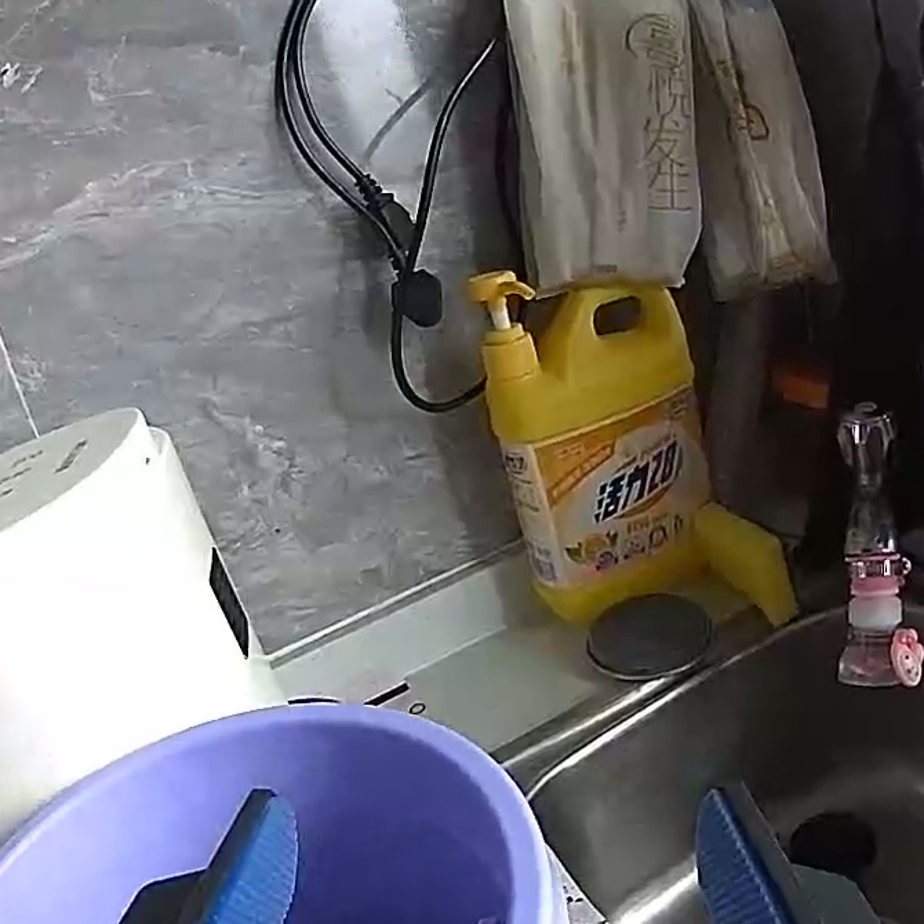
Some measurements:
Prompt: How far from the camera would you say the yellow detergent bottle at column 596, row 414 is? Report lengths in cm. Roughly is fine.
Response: 52 centimetres

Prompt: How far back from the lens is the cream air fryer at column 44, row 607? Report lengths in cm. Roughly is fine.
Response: 26 centimetres

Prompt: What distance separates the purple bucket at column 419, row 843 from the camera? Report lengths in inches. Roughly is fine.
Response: 11 inches

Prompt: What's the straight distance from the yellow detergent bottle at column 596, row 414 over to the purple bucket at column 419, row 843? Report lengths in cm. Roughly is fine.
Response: 32 centimetres

